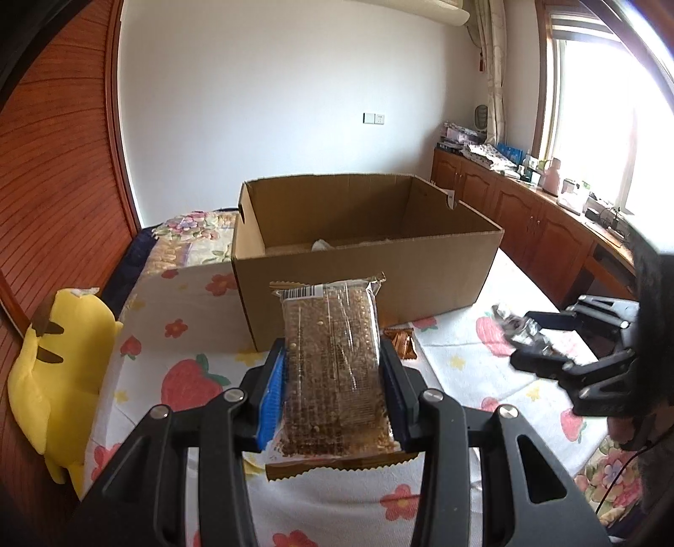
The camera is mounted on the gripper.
Input: Say whether the point at <439, 241> is located less than 0.1m from the camera that shot this. (yes/no)
Output: no
Input: Say whether the point at <272, 389> is located less than 0.2m from the camera that shot this. (yes/no)
Output: yes
Input: Say whether the point at <168, 224> is located less than 2m from the camera that shot this. (yes/no)
Output: yes
Input: Say whether the point at <296, 195> is located less than 0.2m from the camera that shot this. (yes/no)
Output: no
Input: Say whether the point at <409, 323> is located less than 0.13m from the camera that shot this. (yes/no)
Output: no
Input: Say whether the point at <174, 231> is located less than 0.4m from the camera that shot this. (yes/no)
Output: no
Input: How much distance separates the camera from the point at <368, 275> in meters?
Output: 0.239m
